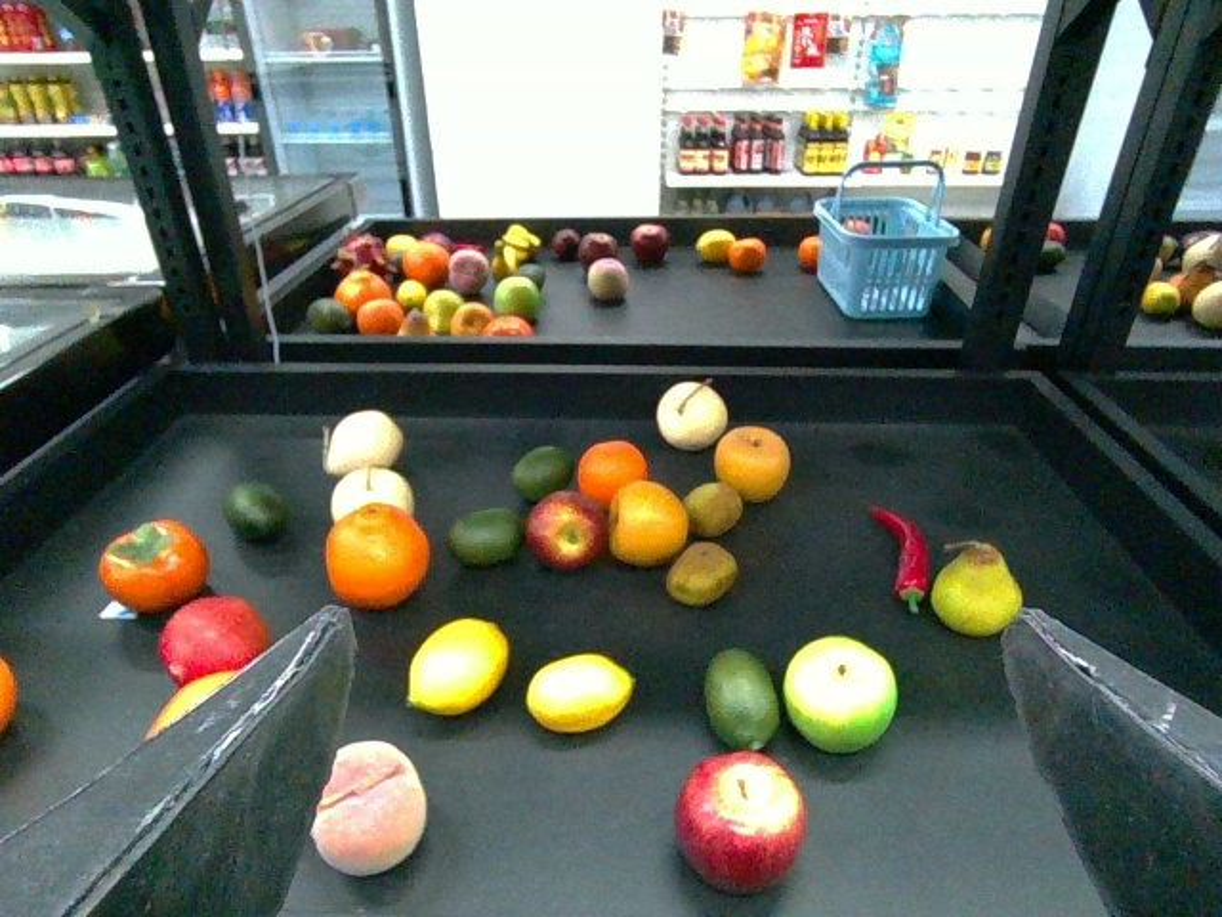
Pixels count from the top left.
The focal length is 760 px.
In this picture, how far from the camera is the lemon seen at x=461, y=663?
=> 60.0 cm
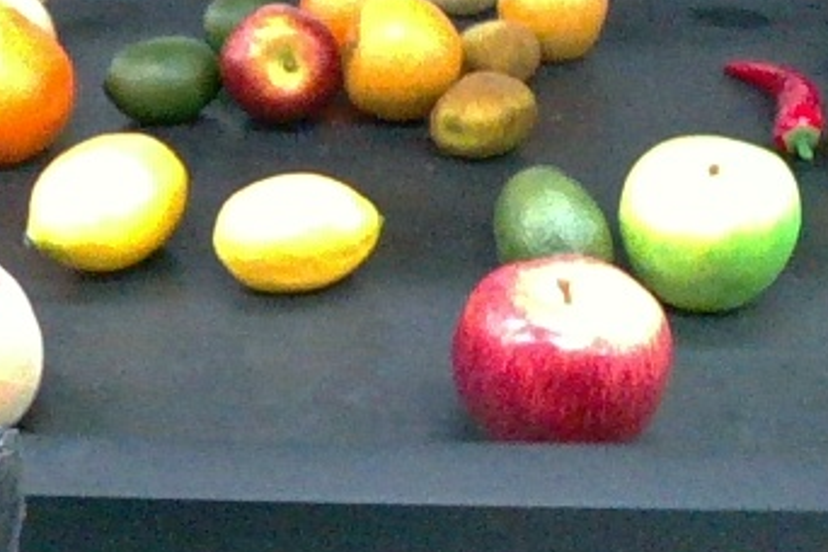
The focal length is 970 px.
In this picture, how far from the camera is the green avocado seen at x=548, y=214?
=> 47.8 cm
